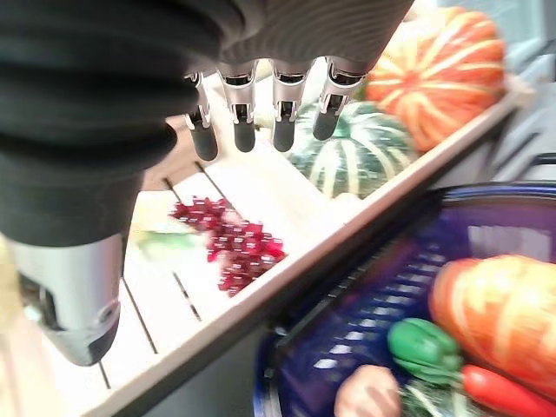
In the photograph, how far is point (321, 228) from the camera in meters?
0.326

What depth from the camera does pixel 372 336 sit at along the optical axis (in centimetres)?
40.3

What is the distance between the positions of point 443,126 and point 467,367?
13.63 inches

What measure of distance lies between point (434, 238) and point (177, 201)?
1.443 ft

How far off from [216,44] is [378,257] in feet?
1.235

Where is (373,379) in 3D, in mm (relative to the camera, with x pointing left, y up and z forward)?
(-141, -202, 364)

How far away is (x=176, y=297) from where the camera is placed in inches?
16.61

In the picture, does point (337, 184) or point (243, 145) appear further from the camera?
point (337, 184)

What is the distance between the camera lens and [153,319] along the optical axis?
16.03 inches

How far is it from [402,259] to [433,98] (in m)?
0.257

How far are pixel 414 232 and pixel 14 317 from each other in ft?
1.885

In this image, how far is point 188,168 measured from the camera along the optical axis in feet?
1.817

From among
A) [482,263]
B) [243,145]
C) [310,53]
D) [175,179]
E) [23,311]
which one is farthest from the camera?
[175,179]

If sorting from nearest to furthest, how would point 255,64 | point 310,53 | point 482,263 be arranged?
point 310,53
point 255,64
point 482,263

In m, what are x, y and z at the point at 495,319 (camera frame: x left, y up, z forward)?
(-0.260, -0.107, 0.313)

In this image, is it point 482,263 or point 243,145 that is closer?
point 243,145

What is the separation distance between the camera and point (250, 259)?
1.227ft

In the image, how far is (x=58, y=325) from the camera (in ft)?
0.226

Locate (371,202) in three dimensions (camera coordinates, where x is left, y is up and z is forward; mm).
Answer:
(-132, 26, 342)

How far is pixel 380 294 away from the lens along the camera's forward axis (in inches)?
15.95

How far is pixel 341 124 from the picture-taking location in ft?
1.396

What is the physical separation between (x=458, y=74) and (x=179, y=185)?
1.613ft

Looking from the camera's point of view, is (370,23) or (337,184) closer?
(370,23)
